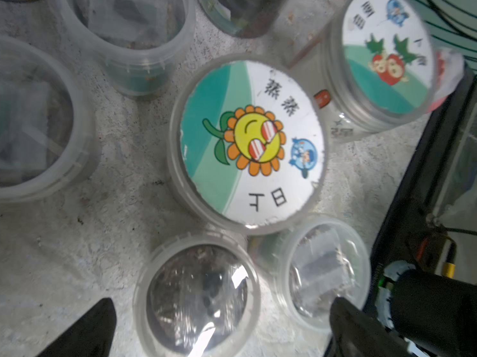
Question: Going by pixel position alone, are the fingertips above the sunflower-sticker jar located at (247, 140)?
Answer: No.

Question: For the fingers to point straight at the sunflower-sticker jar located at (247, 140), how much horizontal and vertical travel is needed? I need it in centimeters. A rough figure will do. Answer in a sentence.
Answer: The move is 1cm to the right and 6cm up.

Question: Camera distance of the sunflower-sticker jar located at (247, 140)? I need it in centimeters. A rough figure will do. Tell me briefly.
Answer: 10cm or so.

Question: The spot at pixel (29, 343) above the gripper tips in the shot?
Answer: No.

